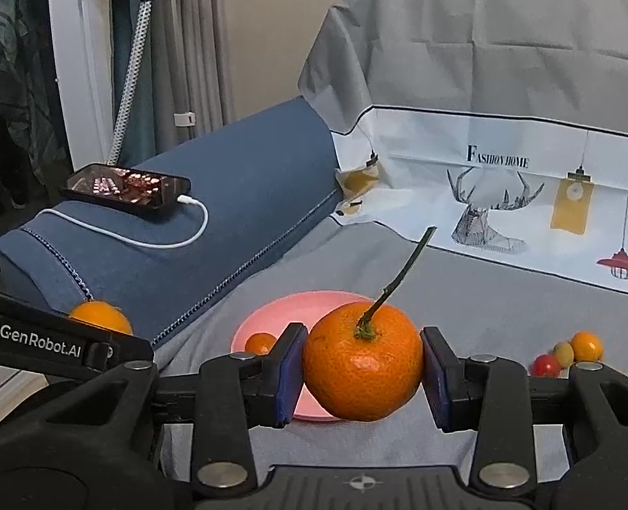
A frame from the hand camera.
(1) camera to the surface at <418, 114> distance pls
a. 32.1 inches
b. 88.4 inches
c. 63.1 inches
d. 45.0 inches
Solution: a. 32.1 inches
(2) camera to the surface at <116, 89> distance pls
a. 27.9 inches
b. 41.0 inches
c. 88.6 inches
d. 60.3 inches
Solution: b. 41.0 inches
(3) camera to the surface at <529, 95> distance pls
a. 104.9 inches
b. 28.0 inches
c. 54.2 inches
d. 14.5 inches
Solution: b. 28.0 inches
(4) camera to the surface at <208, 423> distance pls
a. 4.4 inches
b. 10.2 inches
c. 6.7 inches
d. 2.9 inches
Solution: d. 2.9 inches
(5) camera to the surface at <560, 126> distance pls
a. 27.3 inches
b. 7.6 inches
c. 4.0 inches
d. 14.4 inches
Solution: a. 27.3 inches
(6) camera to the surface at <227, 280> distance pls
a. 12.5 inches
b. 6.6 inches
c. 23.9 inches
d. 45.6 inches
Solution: c. 23.9 inches
